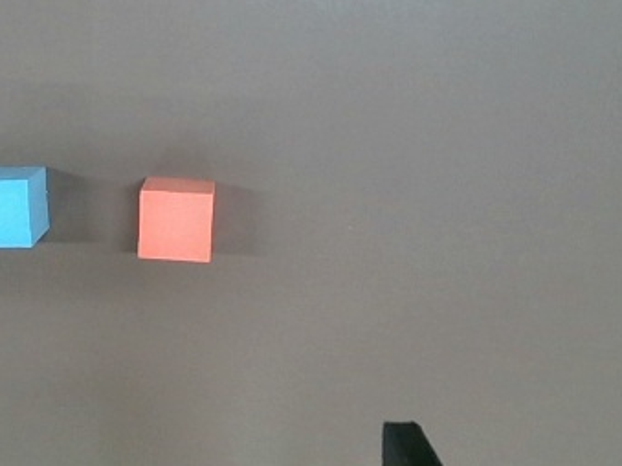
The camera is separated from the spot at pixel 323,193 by 65.7 centimetres.
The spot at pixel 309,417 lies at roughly 71.9 centimetres from the camera.
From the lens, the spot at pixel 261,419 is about 71.4 centimetres away.
